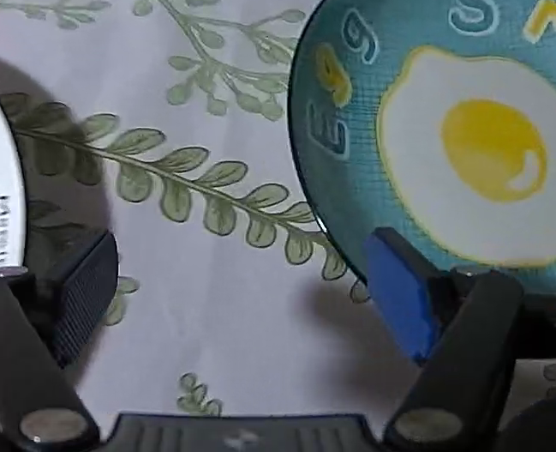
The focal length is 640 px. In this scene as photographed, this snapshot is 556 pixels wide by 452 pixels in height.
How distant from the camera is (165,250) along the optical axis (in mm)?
249

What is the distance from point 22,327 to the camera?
84mm

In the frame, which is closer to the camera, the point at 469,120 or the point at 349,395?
the point at 349,395

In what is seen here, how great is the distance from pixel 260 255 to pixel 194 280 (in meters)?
0.03

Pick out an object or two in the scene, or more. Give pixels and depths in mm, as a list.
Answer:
- cloth (145,40): 280 mm

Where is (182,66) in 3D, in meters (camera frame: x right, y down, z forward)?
(-0.043, -0.071, 0.278)

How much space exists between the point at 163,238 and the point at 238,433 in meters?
0.19

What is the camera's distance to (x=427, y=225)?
10.35 inches

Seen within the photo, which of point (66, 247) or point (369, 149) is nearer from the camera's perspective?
point (66, 247)

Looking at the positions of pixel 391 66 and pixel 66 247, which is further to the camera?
pixel 391 66

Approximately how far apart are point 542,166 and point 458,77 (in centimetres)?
5.9

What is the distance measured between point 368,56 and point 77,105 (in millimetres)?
132

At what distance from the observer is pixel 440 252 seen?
25.9 cm

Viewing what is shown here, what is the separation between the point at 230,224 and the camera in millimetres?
256

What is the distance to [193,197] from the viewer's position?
0.26 m

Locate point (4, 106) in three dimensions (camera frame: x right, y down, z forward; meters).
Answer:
(-0.120, -0.049, 0.260)

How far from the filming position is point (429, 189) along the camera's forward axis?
0.27 metres

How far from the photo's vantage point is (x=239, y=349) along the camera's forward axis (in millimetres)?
240
